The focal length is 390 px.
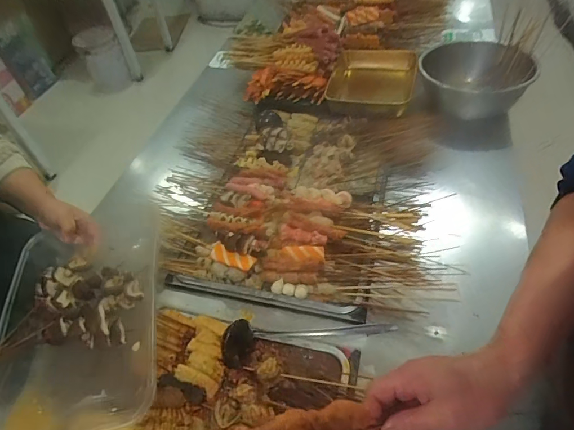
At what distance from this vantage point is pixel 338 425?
0.351 meters

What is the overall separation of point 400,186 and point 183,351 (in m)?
0.590

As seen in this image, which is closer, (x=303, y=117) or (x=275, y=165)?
(x=275, y=165)

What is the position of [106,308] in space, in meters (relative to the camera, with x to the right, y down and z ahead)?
(-0.285, 0.147, 0.614)

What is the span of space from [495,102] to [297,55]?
558 millimetres

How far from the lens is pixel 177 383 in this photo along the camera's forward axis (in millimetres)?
638

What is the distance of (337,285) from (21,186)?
614 mm

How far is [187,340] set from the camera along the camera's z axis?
0.724 m

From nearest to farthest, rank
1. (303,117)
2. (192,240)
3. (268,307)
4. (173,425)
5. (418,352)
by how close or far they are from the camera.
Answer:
(173,425) < (418,352) < (268,307) < (192,240) < (303,117)

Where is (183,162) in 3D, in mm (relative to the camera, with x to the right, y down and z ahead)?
(-265, -135, 996)

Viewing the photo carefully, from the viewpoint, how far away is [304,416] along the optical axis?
34.2 centimetres

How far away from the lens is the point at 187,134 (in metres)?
1.007

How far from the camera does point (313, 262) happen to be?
0.746 metres

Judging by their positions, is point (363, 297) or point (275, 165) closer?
point (363, 297)

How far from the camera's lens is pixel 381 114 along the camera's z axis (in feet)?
3.532

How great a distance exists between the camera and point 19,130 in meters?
2.339

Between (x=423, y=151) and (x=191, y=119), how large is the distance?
2.047 ft

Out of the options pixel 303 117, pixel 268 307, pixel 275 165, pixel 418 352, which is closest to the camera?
pixel 418 352

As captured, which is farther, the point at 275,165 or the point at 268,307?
the point at 275,165

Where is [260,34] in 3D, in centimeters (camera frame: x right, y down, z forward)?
(-9.5, -64.8, 140.0)

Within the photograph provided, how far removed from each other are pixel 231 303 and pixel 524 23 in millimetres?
1043

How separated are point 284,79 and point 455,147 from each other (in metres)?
0.492

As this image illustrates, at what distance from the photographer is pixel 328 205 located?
83.6 centimetres
